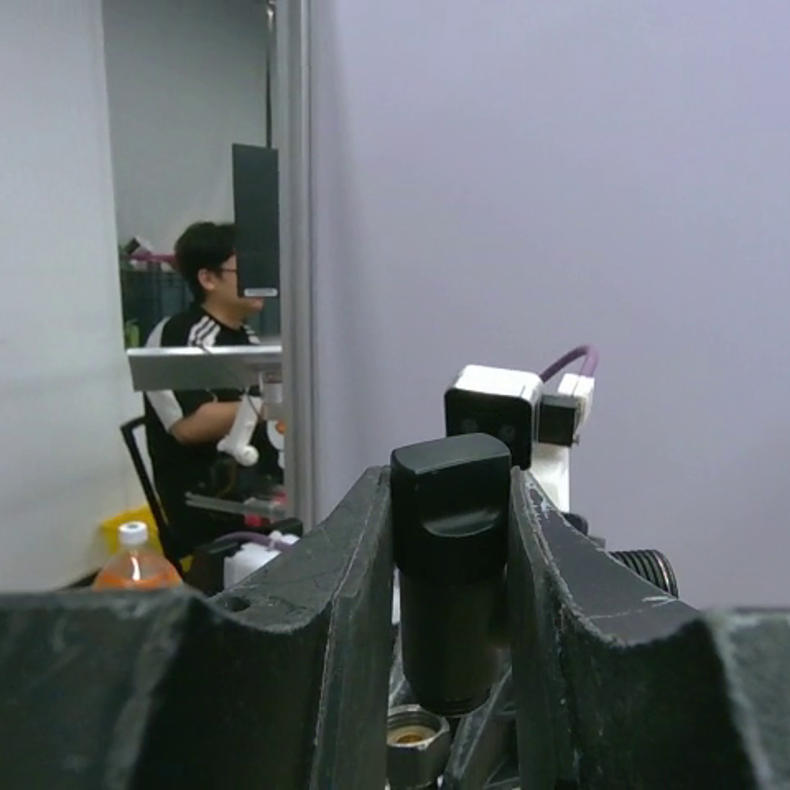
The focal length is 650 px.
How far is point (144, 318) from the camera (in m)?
2.753
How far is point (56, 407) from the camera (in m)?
2.344
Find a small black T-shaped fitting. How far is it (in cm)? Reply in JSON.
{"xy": [451, 484], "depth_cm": 13.1}
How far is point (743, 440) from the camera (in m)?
0.621
